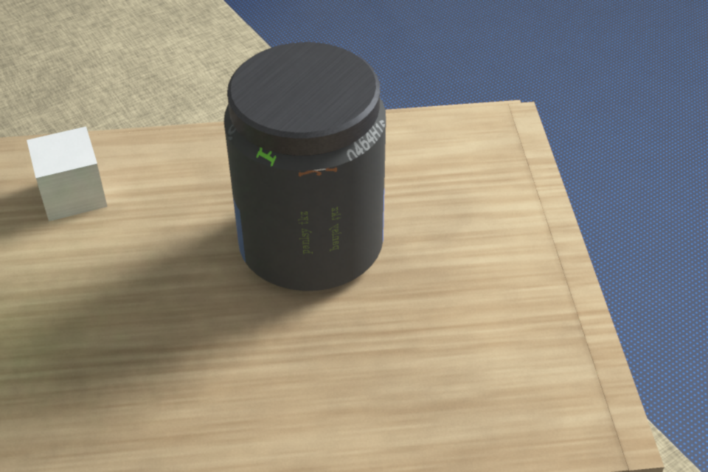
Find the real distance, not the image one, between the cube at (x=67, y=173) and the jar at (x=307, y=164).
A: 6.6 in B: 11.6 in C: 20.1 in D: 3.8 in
A
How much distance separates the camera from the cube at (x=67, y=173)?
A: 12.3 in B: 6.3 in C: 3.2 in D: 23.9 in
D
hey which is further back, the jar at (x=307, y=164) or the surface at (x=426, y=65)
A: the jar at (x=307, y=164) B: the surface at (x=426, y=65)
B
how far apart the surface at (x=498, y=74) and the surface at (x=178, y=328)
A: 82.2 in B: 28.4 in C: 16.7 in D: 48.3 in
A
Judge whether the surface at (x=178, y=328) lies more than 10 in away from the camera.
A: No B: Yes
B
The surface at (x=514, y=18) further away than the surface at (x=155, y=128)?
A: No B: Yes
B
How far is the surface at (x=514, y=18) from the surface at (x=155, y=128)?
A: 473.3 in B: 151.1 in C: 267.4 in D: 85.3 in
D
